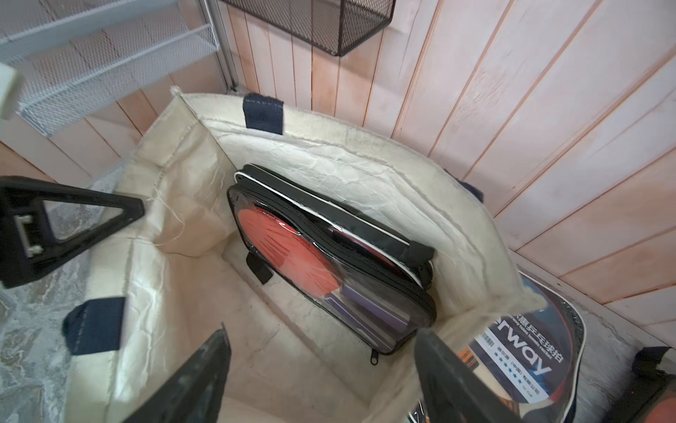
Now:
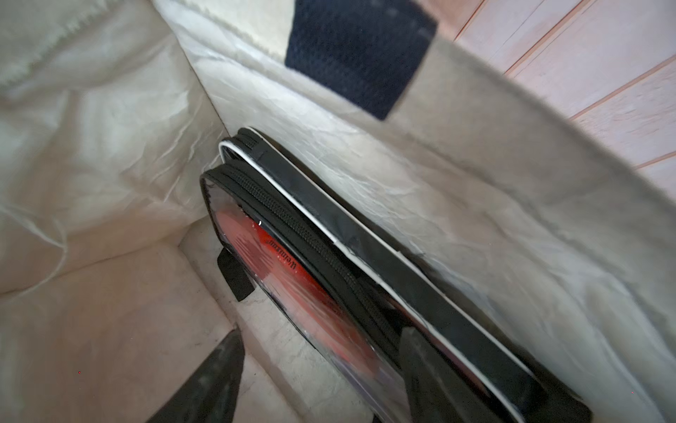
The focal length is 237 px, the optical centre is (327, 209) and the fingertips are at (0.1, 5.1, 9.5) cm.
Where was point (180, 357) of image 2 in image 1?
[229, 317]
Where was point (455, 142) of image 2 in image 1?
[308, 133]
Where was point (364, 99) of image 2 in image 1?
[273, 130]
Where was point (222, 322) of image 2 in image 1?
[253, 296]
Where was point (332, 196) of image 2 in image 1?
[292, 187]
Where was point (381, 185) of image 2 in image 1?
[305, 166]
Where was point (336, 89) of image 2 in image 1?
[264, 130]
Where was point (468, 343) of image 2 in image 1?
[370, 236]
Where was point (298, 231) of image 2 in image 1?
[283, 205]
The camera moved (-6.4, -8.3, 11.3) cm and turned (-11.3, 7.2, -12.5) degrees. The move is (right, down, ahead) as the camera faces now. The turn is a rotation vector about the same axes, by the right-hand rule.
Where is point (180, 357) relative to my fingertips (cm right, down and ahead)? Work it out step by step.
In image 1: (229, 317)
Lens distortion: small
With the camera's turn undone = (229, 317) rotated by (11.3, -7.2, 12.5) degrees = (183, 244)
Parallax in y = 244 − 357 = -113 px
Pixels from centre = 244 − 209 = 35 px
Depth = (focal length × move down − pixels from centre × move ahead) ÷ parallax = (237 × (-8.3) − 35 × 11.3) ÷ (-113) = (-1967.1 − 395.5) ÷ (-113) = -2362.6 ÷ (-113) = 20.9 cm
Right of the camera ≈ -12.9 cm
Down from the camera ≈ 12.1 cm
From the fingertips = (right, down, depth) − fingertips = (-12.9, 12.1, 20.9) − (0.1, 5.1, 9.5) = (-13.0, 7.0, 11.4) cm
If I closed now, would that point be between the fingertips? no
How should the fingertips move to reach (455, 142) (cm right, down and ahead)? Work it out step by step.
In image 1: (308, 133)
Lens distortion: small
With the camera's turn undone = (308, 133) rotated by (11.3, -7.2, 12.5) degrees = (299, 70)
Parallax in x = 299 − 455 = -156 px
Pixels from centre = 299 − 327 = -28 px
Depth = (focal length × move right − pixels from centre × move ahead) ÷ parallax = (237 × (-6.4) − (-28) × 11.3) ÷ (-156) = (-1516.8 − (-316.4)) ÷ (-156) = -1200.4 ÷ (-156) = 7.7 cm
Right of the camera ≈ 4.2 cm
Down from the camera ≈ -2.0 cm
From the fingertips = (right, down, depth) − fingertips = (4.2, -2.0, 7.7) − (0.1, 5.1, 9.5) = (4.1, -7.1, -1.8) cm
If I closed now, would that point be between the fingertips? no
